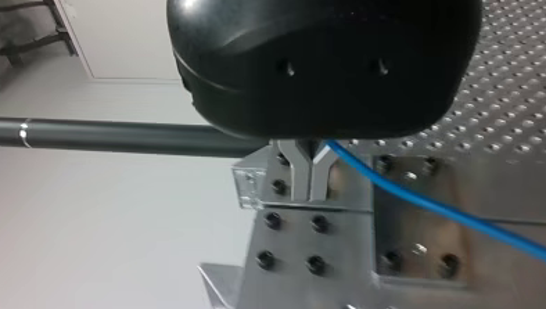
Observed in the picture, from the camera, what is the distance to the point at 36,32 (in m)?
1.844

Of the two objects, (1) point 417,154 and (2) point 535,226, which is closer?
(2) point 535,226

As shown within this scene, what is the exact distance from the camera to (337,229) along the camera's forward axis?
260mm

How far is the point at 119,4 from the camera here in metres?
1.508

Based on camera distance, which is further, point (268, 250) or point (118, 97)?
point (118, 97)

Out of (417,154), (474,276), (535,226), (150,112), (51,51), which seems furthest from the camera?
(51,51)

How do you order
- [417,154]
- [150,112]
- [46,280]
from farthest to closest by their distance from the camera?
[150,112] → [46,280] → [417,154]

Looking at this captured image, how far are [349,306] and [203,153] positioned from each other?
0.218 metres

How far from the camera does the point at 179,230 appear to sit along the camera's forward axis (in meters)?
1.141

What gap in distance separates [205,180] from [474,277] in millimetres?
1094

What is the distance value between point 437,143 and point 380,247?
4.45 inches

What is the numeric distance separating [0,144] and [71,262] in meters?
0.766

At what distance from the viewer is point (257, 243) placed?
0.848ft

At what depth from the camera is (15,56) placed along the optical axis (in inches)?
72.56

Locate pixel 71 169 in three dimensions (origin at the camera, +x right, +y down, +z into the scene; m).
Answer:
(-0.646, 0.049, 1.361)

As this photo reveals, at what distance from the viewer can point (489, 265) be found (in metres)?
0.233

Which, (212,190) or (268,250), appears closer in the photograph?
(268,250)

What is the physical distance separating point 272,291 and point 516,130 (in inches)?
8.84

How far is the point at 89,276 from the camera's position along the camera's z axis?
1.056m

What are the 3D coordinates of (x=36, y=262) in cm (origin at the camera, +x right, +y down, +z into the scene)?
(-61.7, 28.3, 110.1)

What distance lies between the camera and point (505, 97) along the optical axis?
1.145ft

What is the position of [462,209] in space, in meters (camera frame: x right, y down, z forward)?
(0.119, 0.035, 0.264)

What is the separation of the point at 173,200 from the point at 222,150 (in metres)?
0.884
